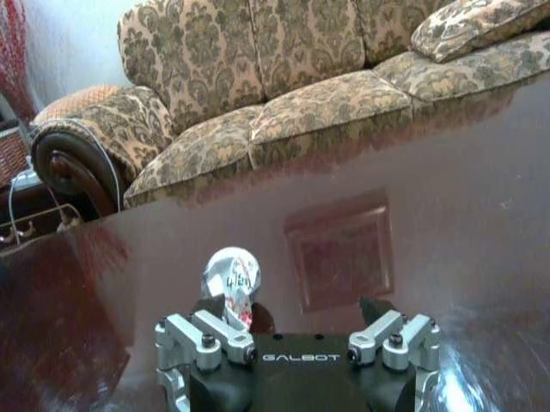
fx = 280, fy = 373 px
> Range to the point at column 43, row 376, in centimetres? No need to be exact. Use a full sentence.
The point at column 43, row 376 lies at roughly 31 centimetres from the camera.
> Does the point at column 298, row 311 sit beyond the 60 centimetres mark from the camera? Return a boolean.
false
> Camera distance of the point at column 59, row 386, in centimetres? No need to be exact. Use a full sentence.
The point at column 59, row 386 appears at a camera distance of 29 centimetres.
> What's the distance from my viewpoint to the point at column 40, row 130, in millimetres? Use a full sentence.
In this image, the depth of the point at column 40, row 130 is roughly 1064 millimetres.
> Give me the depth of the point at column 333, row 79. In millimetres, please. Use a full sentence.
The distance between the lens and the point at column 333, row 79 is 1300 millimetres.
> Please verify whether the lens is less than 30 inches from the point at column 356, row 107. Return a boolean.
false
